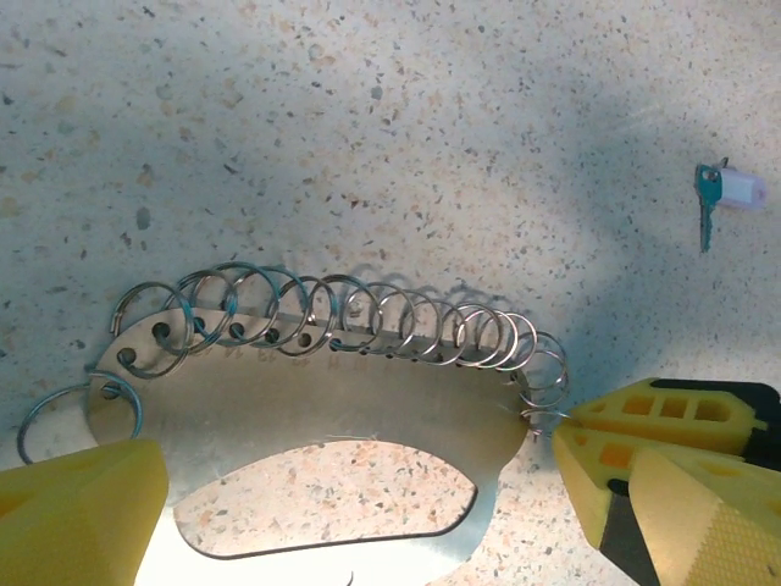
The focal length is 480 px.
Which side of the image is free of the key at (x=709, y=176), left or right? -> left
If you cut the photo in half but wanted to keep the key at (x=709, y=176), which half would you throw away, right or left? -> left
